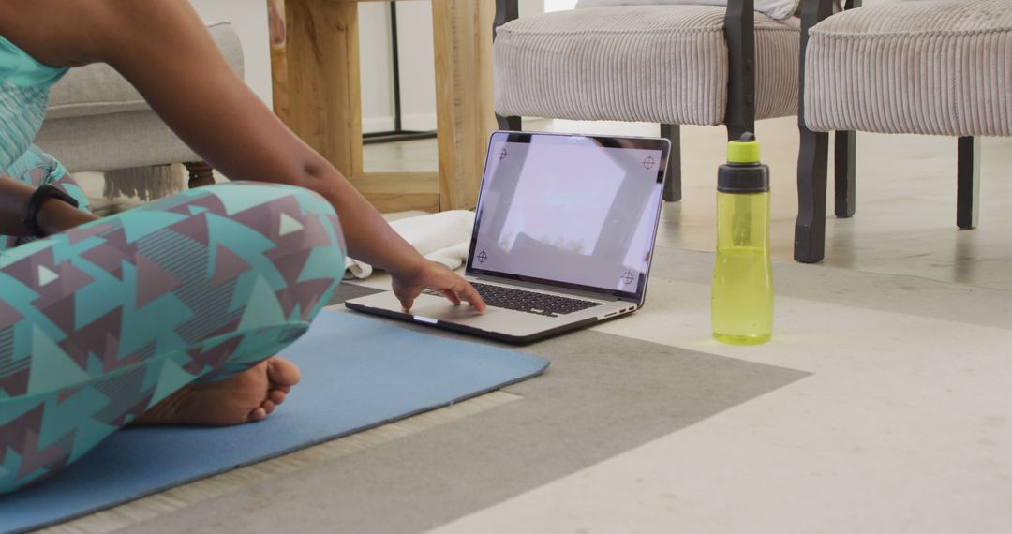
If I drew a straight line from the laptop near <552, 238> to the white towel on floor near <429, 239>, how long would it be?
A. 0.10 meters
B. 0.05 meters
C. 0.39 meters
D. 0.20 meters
C.
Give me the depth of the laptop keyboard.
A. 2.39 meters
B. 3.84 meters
A.
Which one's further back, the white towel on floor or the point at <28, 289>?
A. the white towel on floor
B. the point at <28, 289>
A.
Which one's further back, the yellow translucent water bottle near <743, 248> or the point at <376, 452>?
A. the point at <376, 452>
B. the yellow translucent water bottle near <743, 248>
B.
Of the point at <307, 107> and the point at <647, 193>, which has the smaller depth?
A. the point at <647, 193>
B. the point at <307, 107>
A.
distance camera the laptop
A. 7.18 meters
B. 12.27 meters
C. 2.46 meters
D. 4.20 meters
C.
